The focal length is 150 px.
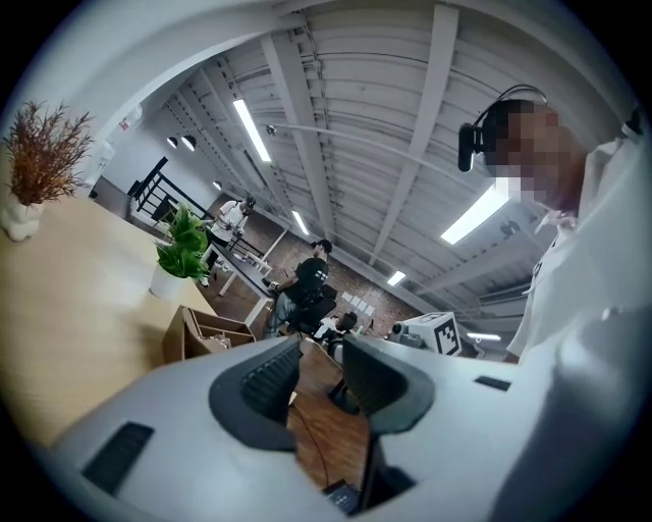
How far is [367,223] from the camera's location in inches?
135.20

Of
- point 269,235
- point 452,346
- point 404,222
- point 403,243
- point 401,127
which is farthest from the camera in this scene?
point 269,235

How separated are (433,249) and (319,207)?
2533 millimetres

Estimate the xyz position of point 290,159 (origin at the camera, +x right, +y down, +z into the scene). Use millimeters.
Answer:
(-722, -2170, 2932)

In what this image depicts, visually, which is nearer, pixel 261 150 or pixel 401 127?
pixel 401 127

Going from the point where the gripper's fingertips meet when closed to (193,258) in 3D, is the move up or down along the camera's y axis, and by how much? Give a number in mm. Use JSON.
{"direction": "up", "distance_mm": 59}

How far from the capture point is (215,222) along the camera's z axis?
7.016 ft

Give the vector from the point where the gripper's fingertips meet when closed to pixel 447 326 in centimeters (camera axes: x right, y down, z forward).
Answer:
(17.1, 4.3, 6.8)

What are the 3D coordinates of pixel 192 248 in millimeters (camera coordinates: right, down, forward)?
(-382, -35, 364)

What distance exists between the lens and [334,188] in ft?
9.847

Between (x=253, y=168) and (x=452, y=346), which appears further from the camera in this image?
(x=253, y=168)

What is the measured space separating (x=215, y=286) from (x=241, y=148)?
335.7cm

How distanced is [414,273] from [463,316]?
1.964 meters

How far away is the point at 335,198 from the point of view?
3316mm

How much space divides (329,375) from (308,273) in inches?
74.79

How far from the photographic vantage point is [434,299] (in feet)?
13.181

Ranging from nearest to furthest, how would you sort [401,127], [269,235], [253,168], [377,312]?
1. [401,127]
2. [253,168]
3. [377,312]
4. [269,235]

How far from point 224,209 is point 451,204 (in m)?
3.278

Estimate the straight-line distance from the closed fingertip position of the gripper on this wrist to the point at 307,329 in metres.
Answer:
2.222

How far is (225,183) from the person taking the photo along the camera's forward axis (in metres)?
4.880

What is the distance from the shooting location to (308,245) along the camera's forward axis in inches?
190.61

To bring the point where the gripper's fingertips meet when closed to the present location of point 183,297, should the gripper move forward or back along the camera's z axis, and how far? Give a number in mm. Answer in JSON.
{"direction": "forward", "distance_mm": 326}

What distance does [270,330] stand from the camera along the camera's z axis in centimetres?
147.5

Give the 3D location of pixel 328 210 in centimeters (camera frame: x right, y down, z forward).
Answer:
(10.2, -123.7, 371.5)

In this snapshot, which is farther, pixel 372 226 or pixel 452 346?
pixel 372 226

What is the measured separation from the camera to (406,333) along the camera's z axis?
215 mm

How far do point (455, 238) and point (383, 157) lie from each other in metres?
1.354
